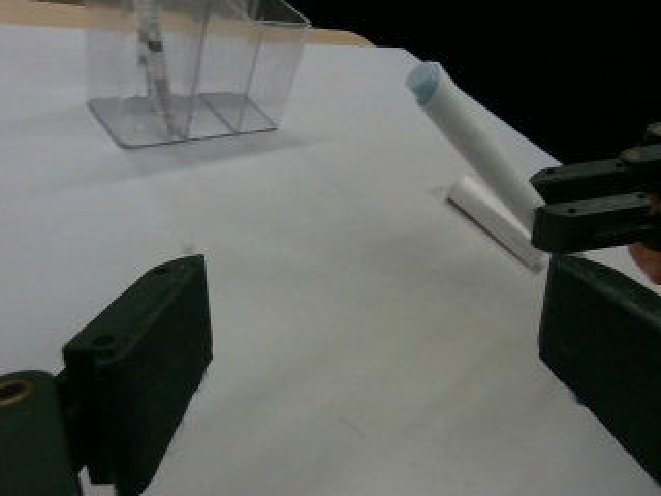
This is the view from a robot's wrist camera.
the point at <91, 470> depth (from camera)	0.068 m
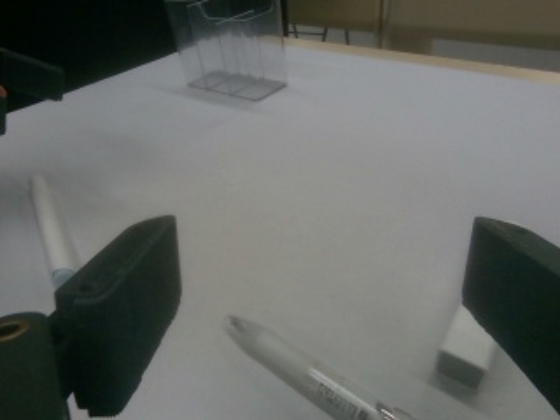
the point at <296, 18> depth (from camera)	2.021 m
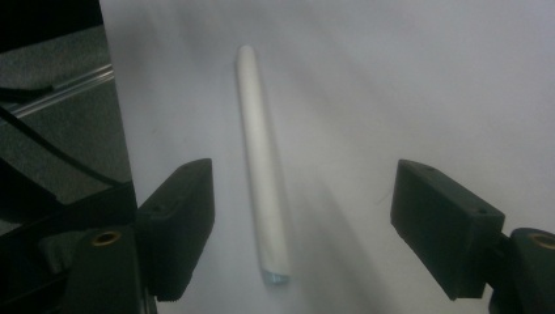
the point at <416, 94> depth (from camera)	0.170 m
